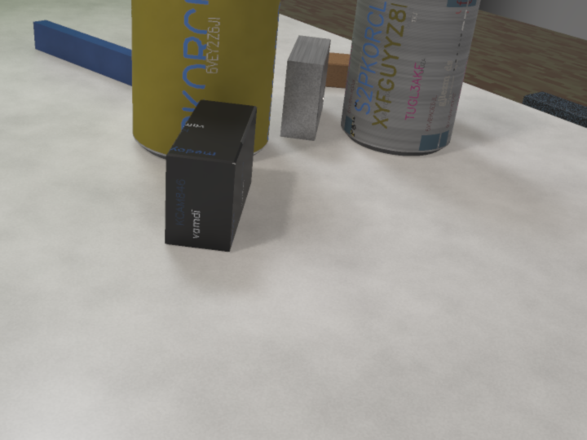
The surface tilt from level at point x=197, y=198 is 90°.
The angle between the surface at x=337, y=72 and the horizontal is 90°.
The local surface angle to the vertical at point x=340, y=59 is 90°.
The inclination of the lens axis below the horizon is 28°.
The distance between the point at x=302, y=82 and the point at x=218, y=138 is 12 centimetres.
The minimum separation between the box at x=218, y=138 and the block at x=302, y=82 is 7 centimetres.
